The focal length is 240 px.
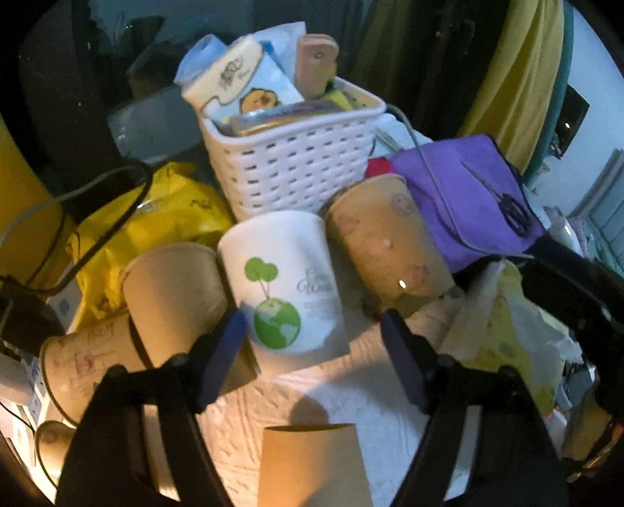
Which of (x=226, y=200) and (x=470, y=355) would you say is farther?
(x=226, y=200)

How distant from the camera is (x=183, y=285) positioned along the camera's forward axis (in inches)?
4.44

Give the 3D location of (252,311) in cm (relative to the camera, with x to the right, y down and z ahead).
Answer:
(-2.9, 2.9, 11.3)

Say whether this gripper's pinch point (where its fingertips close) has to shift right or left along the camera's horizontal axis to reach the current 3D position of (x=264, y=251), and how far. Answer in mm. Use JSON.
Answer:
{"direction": "left", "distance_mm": 23}

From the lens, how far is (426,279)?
0.419ft

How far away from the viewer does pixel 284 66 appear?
0.323ft

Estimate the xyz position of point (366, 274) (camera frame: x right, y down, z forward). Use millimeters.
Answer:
(35, 14, 147)

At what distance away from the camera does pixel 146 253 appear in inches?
4.35

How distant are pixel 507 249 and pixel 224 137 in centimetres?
25.0

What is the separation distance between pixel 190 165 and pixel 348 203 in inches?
5.21

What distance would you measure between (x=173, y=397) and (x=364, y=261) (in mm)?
126

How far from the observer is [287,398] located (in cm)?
13.6

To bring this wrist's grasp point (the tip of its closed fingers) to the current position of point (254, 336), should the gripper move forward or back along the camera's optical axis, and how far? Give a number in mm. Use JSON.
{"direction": "back", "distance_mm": 19}

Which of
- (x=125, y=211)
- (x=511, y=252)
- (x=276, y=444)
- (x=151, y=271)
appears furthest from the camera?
(x=511, y=252)

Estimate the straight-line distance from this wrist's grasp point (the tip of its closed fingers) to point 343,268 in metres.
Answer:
0.06

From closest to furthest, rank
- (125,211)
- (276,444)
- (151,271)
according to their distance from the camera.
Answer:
(276,444)
(151,271)
(125,211)

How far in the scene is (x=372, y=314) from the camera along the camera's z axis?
0.17 metres

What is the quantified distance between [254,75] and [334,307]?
0.418 feet

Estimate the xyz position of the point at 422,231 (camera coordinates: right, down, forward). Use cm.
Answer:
(7.0, -1.3, 13.8)

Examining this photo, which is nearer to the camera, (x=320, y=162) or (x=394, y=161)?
(x=320, y=162)

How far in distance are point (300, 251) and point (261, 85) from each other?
9.0 cm

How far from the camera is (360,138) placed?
127 mm

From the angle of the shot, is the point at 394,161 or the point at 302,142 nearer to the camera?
the point at 302,142

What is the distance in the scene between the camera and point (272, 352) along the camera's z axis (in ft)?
0.35

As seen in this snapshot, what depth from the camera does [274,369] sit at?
10.6cm

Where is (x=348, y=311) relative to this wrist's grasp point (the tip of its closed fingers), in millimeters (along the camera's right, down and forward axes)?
(28, 9, 40)

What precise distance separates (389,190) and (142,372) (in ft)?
0.53
